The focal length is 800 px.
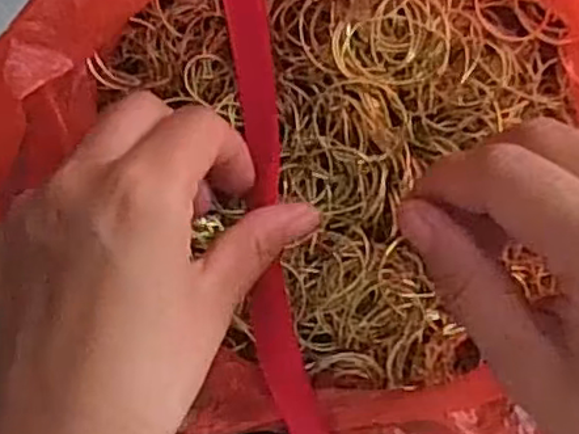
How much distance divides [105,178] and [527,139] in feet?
0.382

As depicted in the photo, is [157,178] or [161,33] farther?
[161,33]

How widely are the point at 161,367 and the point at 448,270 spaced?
0.277 feet

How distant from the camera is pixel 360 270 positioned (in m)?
0.290

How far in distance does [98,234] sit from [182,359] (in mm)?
43

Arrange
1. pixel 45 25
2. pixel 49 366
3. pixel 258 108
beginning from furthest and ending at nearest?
pixel 258 108 > pixel 45 25 > pixel 49 366

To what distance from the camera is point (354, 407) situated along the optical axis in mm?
309

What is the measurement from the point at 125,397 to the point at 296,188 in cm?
11.1

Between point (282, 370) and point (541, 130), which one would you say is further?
point (282, 370)

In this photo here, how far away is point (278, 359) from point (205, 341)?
0.062m

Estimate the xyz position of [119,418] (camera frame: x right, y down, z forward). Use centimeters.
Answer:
(-4.6, 5.4, 21.3)

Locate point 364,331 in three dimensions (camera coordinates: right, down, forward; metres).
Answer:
(0.027, 0.041, 0.296)

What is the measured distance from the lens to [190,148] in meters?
0.235

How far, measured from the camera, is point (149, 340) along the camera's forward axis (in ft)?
0.712

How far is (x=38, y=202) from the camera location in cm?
22.6

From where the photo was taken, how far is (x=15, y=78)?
0.246m

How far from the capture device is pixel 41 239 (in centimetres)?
22.4

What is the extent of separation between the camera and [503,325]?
223mm

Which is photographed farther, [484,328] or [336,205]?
[336,205]

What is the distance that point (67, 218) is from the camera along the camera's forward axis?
0.220m

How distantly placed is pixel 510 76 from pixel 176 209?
136 millimetres

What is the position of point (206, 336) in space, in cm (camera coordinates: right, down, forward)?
(-2.5, 3.5, 23.7)

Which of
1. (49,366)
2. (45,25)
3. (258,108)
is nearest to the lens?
(49,366)
